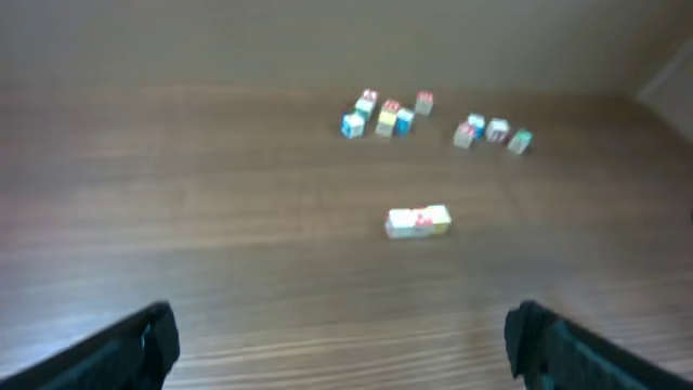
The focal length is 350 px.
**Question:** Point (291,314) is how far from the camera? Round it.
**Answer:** 41cm

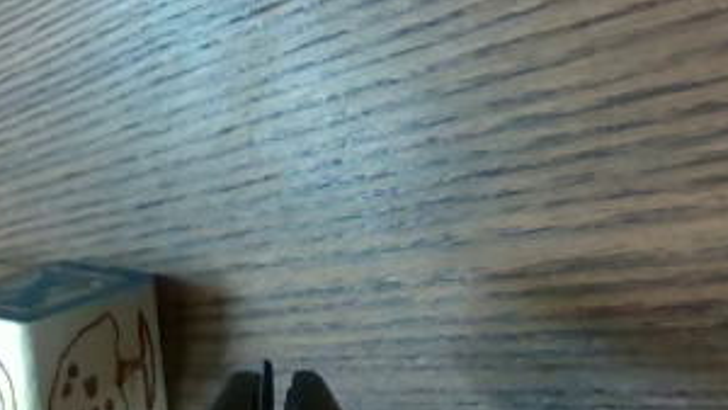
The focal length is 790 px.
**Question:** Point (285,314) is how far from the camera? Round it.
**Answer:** 13cm

